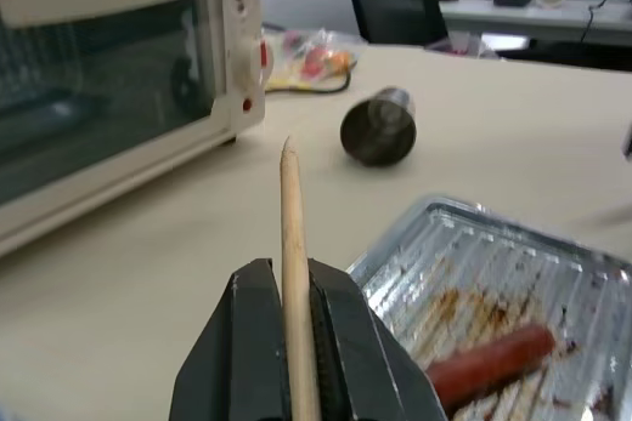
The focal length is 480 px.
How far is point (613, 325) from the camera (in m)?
0.255
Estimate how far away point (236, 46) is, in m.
0.408
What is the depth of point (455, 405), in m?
0.219
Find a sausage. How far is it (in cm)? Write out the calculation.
Position in the image: (473, 371)
Edge pixels: (484, 344), (503, 382)
Apparent size = √((503 - 484)² + (382 - 344)²) = 42 px
Physical size ≈ 2.0 cm
Distance = focal length · physical size / apparent size = 480 · 2.0 / 42 = 22.9 cm
